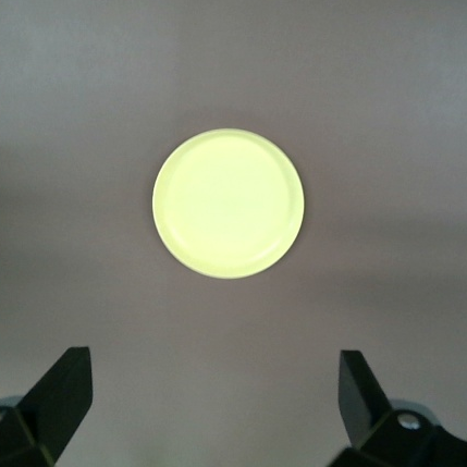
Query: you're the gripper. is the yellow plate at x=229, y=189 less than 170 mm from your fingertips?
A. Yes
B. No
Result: B
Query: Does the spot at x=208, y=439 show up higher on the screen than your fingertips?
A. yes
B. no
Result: B
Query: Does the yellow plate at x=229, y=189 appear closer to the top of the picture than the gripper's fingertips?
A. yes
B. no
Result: A
